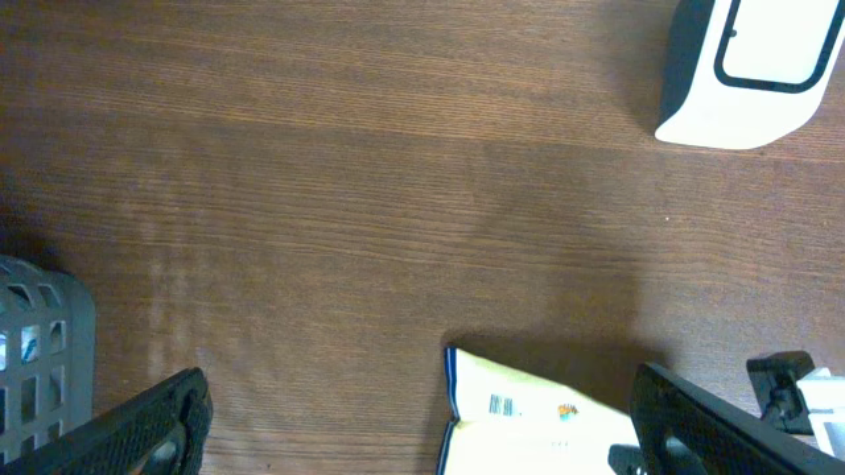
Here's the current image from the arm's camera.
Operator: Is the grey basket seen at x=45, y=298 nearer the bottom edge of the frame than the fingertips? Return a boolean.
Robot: false
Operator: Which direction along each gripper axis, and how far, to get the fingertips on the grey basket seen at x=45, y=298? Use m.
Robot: 0.260 metres left, 0.093 metres down and 0.172 metres forward
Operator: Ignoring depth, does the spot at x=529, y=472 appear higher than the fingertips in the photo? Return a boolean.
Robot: false
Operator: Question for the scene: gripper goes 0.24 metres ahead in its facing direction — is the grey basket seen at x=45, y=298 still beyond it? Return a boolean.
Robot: false
